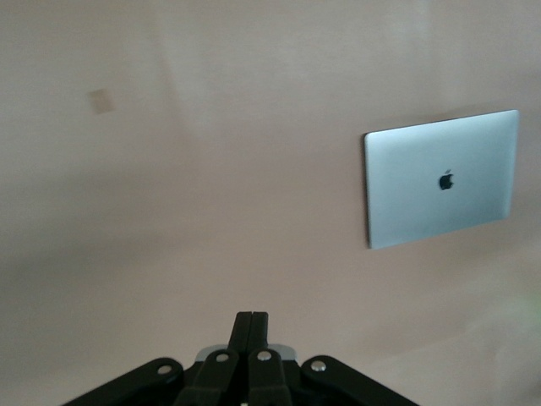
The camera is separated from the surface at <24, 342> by fifty centimetres.
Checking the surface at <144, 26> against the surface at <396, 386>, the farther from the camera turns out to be the surface at <396, 386>.
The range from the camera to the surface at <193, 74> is forty-six centimetres.
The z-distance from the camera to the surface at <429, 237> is sixty-two centimetres.
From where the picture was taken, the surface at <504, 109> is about fifty-nine centimetres away.
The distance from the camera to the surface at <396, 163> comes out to fifty-six centimetres.
